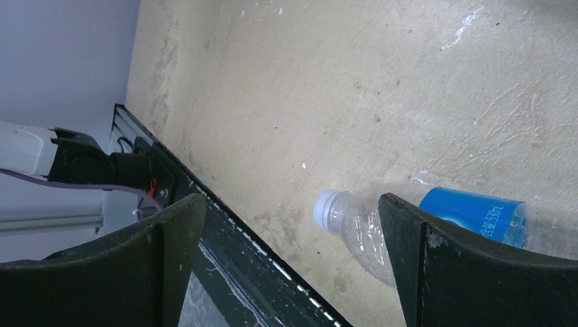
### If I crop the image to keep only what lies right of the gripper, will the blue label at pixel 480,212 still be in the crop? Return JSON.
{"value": "yes"}

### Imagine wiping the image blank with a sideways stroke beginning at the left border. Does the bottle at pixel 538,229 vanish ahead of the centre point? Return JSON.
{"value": "no"}

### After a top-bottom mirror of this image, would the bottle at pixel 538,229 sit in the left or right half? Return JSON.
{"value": "right"}

